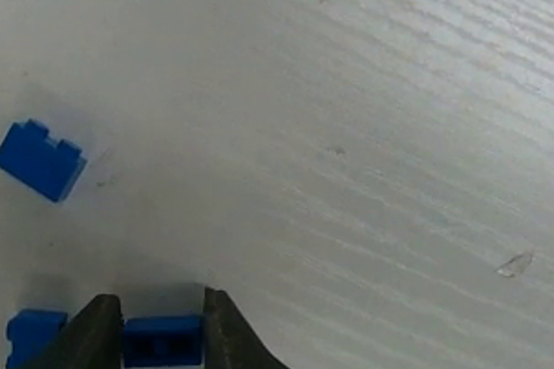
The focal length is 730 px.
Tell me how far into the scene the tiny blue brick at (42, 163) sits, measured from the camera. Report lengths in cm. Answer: ~14.8 cm
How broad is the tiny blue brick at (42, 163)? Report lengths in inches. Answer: ~0.4 in
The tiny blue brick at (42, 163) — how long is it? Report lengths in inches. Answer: ~0.7 in
